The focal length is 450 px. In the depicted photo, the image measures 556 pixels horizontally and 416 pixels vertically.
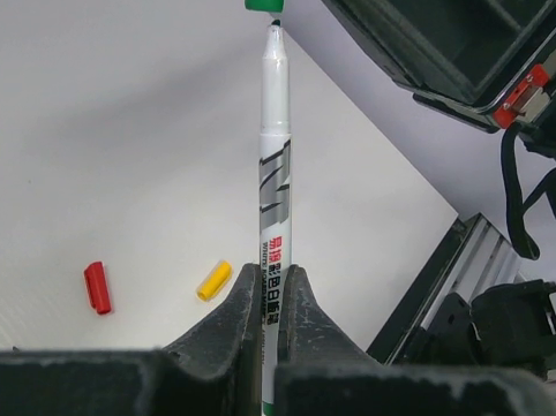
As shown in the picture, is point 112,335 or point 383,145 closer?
point 112,335

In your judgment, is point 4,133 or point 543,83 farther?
point 4,133

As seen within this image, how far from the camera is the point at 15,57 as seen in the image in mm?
445

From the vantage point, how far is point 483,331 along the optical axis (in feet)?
1.320

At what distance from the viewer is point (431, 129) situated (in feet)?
2.225

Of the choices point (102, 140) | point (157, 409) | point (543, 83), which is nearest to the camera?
point (157, 409)

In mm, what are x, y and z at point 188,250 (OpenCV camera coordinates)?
(-82, 40, 422)

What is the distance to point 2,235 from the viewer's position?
0.353m

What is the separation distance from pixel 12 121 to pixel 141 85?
14.0cm

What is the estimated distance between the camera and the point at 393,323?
0.496 meters

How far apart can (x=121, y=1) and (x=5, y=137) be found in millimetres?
254

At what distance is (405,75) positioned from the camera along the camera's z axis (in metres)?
0.151

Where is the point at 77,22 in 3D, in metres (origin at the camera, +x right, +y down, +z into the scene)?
(-0.219, -0.203, 0.508)

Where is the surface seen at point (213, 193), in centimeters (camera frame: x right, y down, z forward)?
(-6.6, -1.5, 47.2)

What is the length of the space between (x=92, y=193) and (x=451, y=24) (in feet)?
1.159

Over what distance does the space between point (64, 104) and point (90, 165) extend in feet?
0.238

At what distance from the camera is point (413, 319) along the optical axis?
1.674 feet

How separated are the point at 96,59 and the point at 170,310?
11.30 inches

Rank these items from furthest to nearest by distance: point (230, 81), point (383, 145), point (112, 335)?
point (383, 145)
point (230, 81)
point (112, 335)

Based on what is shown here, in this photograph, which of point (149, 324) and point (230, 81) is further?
point (230, 81)

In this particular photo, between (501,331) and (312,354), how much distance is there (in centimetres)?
37.3

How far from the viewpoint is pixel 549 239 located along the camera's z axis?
0.655 metres

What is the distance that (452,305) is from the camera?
1.753ft
